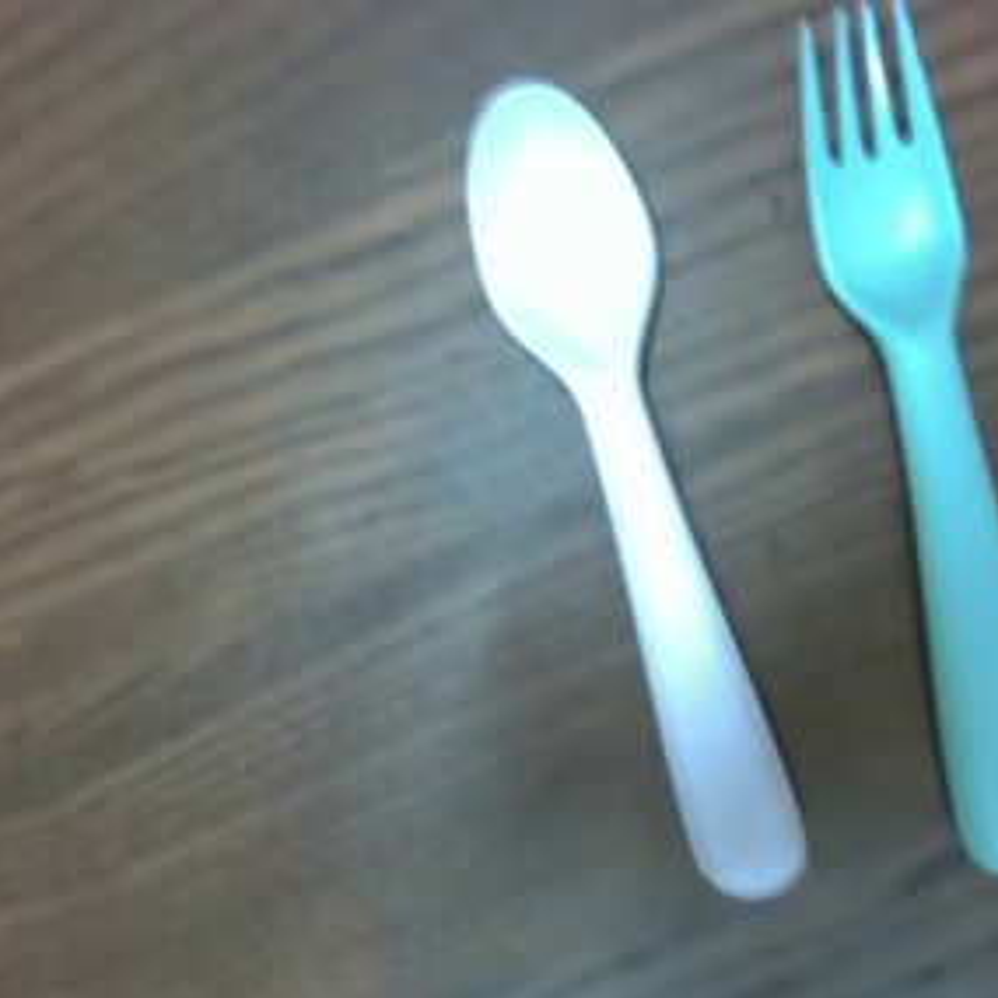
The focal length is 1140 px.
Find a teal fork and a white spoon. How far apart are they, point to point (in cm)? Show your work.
Teal fork: at (877, 173), depth ≈ 20.3 cm
White spoon: at (558, 215), depth ≈ 21.0 cm
Gap in the image plane ≈ 5.7 cm
Depth gap = 21.0 - 20.3 = 0.7 cm
Straight-line distance = √(gap in the image plane² + depth gap²) = √(5.7² + 0.7²) = 5.7 cm
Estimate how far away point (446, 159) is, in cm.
22.2
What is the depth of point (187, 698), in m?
0.247
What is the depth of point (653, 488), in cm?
21.5
